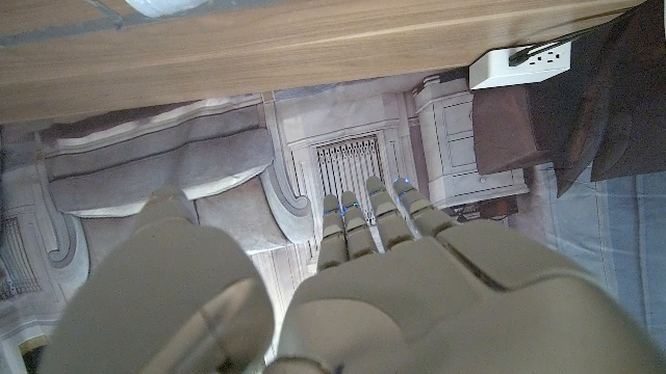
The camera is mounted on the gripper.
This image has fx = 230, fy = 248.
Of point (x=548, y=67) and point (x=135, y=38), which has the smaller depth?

Point (x=135, y=38)

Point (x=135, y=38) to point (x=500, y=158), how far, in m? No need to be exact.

Around 0.66 meters

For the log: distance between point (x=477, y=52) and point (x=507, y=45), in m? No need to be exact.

Around 0.04 meters

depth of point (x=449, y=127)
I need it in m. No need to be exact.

Around 0.51 meters

